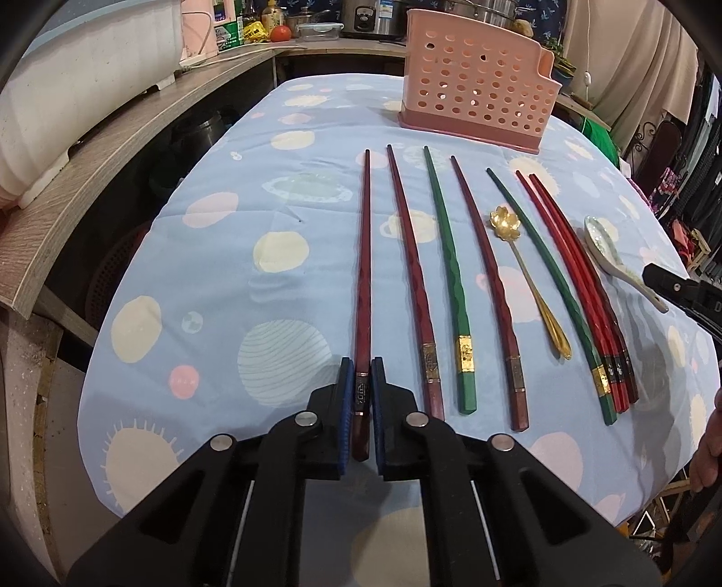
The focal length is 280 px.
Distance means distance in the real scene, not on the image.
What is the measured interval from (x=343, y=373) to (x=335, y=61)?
845 mm

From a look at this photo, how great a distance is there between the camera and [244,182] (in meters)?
0.208

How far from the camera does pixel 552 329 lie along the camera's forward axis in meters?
0.140

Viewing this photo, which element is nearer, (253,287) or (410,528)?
(410,528)

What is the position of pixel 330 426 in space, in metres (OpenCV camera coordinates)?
(-0.009, 0.039, 0.075)

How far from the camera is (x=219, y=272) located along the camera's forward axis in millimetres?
157

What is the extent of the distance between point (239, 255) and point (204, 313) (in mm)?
44

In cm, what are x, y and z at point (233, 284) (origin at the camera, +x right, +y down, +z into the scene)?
(-7.6, -0.5, 15.2)

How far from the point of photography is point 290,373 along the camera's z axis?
0.127 m

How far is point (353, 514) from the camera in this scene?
3.61 inches

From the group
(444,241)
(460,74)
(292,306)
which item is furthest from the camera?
(460,74)

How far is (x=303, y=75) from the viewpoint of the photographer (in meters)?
0.657

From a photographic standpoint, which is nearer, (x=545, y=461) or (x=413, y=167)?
(x=545, y=461)

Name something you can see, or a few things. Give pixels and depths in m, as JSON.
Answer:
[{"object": "perforated pink utensil holder", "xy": [479, 77], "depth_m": 0.205}, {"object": "gold flower-bowled spoon", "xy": [526, 276], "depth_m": 0.165}, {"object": "blue spotted tablecloth", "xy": [280, 190], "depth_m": 0.200}, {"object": "green chopstick", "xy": [453, 272], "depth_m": 0.159}]

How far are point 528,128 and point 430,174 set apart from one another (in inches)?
6.92

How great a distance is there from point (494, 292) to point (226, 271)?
0.165 m

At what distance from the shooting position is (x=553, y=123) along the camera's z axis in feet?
1.271

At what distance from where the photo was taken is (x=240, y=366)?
0.127 m
